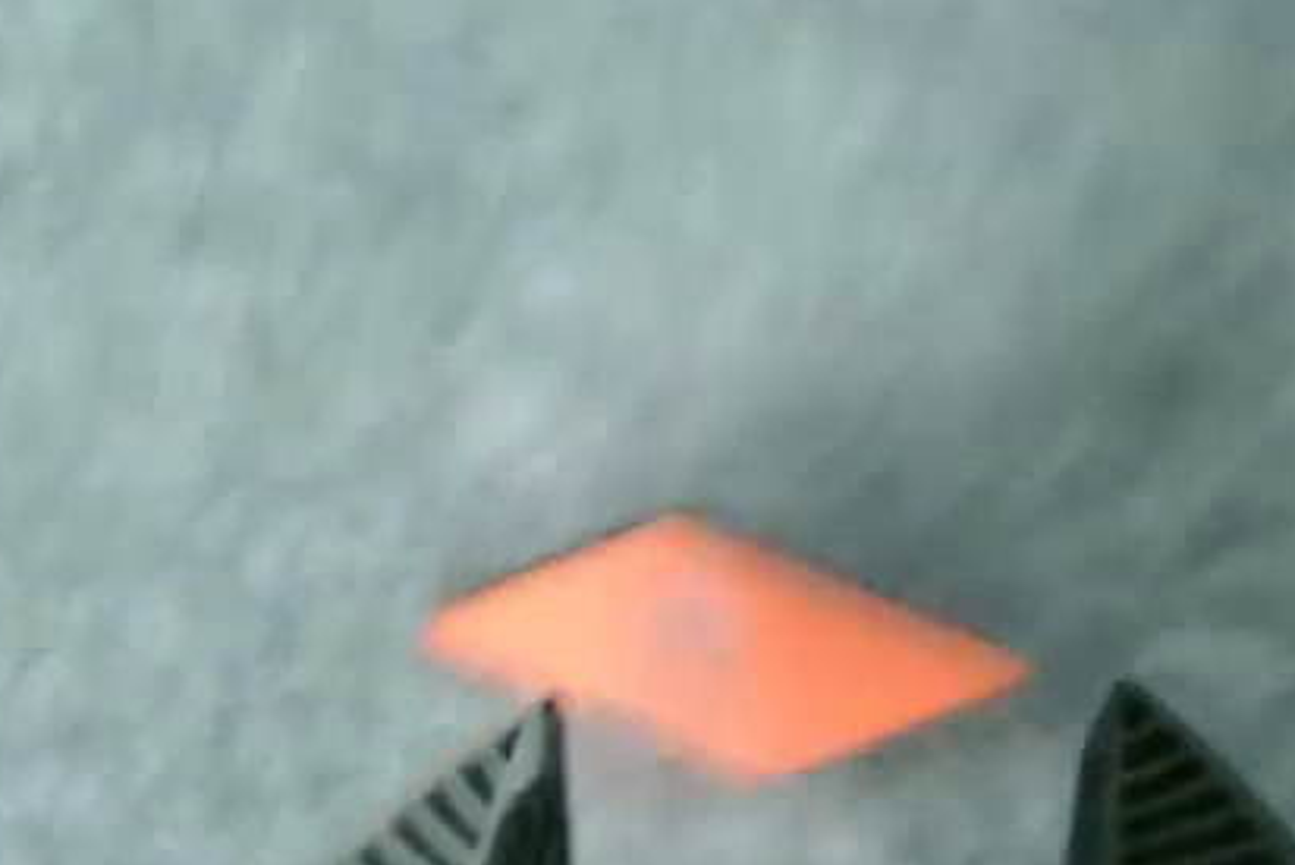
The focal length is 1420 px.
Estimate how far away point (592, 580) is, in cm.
17.8
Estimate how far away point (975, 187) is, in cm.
18.2
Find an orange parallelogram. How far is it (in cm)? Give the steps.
Location: (727, 643)
Endpoints: (683, 759), (769, 549)
Span in the image = sqrt((769 - 683)^2 + (759 - 549)^2) = 227 px
Real span ≈ 2.9 cm
Distance = focal length * real span / span in the image = 1420 * 2.9 / 227 = 18.1 cm
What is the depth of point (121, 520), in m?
0.188
